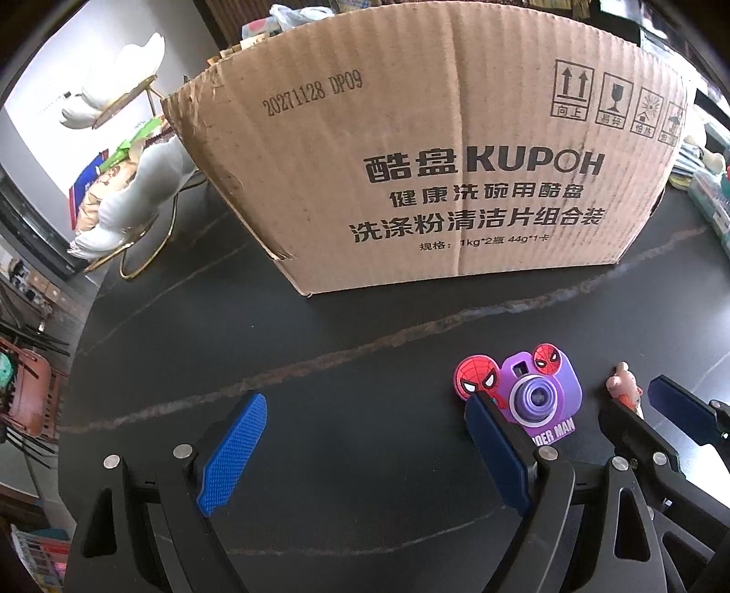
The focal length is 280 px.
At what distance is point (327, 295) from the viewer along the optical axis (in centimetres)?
18.8

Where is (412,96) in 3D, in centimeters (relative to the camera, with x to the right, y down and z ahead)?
(1.5, -7.0, 6.8)

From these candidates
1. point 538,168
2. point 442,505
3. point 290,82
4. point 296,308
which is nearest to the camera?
point 290,82

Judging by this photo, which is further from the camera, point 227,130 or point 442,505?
point 442,505

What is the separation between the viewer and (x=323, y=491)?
0.431 feet

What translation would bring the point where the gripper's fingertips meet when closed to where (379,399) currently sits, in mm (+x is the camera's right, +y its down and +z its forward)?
(8, 10, 18)

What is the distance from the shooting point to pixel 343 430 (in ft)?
0.476

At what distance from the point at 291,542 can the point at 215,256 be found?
25.2 cm

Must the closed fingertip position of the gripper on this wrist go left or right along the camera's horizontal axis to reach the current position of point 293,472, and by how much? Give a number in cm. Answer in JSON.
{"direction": "left", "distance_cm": 4.1}

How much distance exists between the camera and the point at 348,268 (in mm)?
159

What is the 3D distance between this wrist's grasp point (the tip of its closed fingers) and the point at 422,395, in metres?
0.034

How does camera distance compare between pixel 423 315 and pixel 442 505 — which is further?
pixel 423 315

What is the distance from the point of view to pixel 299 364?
0.558 ft

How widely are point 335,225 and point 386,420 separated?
0.102 metres

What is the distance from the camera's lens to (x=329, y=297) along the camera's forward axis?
18.7cm

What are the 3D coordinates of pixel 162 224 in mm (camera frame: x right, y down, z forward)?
(-311, -142, 332)

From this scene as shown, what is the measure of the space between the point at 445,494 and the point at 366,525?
4.5 cm

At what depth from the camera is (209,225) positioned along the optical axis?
282 millimetres

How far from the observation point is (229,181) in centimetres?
9.7

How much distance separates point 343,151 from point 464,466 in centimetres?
15.0

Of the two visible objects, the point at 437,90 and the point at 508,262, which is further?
the point at 508,262

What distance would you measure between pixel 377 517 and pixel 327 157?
0.543ft

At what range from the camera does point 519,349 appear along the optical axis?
14.0 cm

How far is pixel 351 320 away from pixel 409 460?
90 millimetres

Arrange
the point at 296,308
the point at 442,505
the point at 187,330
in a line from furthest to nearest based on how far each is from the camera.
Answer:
the point at 187,330
the point at 296,308
the point at 442,505

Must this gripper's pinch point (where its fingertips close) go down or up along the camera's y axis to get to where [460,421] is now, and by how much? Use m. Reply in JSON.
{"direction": "down", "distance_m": 0.019}

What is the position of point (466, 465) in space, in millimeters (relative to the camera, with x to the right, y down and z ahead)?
(51, 74, 121)
